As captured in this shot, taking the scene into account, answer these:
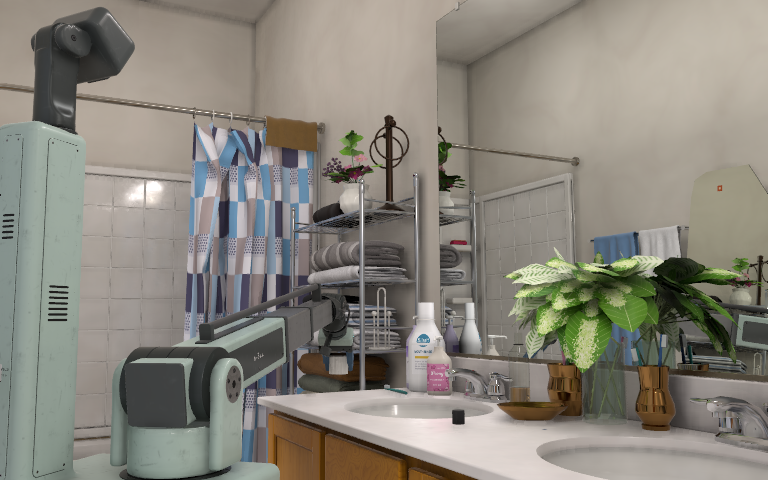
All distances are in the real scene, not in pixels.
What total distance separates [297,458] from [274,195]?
1422 mm

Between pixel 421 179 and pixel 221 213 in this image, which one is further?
pixel 221 213

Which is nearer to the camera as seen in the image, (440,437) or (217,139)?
(440,437)

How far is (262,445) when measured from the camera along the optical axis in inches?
111.78

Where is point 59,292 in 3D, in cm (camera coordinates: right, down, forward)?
(-47.2, 7.6, 100.8)

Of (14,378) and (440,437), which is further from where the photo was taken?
(440,437)

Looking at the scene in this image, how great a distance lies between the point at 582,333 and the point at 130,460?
0.842 metres

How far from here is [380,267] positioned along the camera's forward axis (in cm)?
229.2

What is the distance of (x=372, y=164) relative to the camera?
8.744ft

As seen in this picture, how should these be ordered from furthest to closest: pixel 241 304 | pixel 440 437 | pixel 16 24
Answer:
pixel 16 24, pixel 241 304, pixel 440 437

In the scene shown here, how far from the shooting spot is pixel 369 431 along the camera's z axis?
1360 millimetres

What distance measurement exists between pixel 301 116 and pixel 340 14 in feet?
1.859

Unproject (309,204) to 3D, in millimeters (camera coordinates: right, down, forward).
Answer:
(-324, -154, 3012)

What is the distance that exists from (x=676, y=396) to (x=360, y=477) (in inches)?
25.92

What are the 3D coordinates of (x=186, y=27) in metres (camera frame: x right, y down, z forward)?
(-1.117, -1.201, 3.914)

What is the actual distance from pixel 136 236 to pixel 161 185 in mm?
307

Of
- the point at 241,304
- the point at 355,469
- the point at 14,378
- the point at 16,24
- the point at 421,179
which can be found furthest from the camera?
the point at 16,24

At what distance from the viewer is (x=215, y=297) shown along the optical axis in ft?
9.246

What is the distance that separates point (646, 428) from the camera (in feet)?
4.442

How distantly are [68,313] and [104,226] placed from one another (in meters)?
2.744

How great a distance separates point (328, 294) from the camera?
186.3cm

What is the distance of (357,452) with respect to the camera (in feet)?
4.748

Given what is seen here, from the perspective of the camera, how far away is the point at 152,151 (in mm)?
3755
